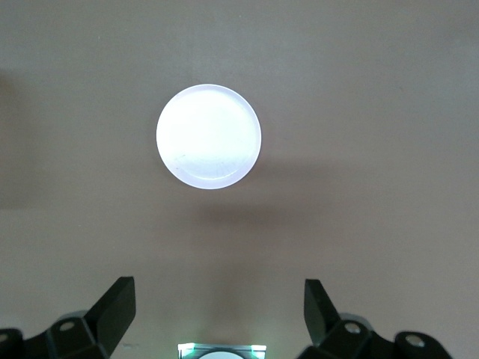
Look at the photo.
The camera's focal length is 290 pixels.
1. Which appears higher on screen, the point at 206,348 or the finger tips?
In the frame, the finger tips appear higher than the point at 206,348.
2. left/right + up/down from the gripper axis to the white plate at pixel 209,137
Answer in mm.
Shift 44 mm left and 96 mm up.
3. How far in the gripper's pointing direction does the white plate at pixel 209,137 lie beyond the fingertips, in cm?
37.3 cm from the fingertips.
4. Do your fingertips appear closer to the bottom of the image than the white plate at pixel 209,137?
Yes.
